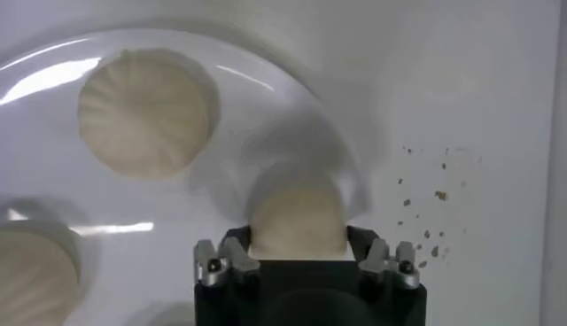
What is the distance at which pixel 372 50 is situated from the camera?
0.885ft

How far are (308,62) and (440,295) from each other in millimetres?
257

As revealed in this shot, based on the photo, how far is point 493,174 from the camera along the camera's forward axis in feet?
1.000

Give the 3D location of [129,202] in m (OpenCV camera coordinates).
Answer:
(-0.112, 0.026, 0.209)

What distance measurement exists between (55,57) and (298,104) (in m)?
0.159

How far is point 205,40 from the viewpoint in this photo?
0.658ft

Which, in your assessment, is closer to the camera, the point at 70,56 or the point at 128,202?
the point at 70,56

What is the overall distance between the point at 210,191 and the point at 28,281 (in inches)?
4.51

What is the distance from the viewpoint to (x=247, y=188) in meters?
0.231

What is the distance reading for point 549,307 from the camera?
0.320m

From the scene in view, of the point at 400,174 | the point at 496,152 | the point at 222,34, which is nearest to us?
the point at 222,34

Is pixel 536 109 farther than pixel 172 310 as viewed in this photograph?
Yes

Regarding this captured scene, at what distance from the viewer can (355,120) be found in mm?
265

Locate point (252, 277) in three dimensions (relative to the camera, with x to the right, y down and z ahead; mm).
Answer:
(-17, 56, 149)

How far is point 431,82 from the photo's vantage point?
286mm

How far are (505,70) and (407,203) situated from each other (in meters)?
0.183

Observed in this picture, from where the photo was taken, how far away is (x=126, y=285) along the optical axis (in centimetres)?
20.9

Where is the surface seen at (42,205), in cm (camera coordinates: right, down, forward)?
(-16.2, 2.6, 19.3)

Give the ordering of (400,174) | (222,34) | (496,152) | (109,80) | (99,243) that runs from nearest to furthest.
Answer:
(109,80), (99,243), (222,34), (400,174), (496,152)

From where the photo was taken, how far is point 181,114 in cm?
19.0

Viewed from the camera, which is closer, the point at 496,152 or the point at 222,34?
the point at 222,34

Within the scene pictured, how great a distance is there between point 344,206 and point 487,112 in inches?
7.61

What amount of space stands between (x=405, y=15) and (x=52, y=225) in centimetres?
33.8
